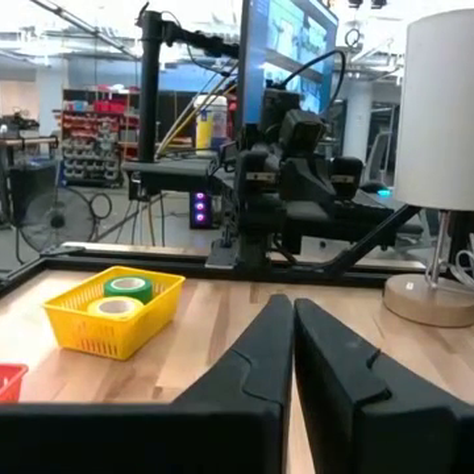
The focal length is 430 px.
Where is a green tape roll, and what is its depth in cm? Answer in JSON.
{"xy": [134, 287], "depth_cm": 55.5}
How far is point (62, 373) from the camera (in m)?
0.447
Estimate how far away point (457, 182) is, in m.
0.546
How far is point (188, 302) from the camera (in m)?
0.642
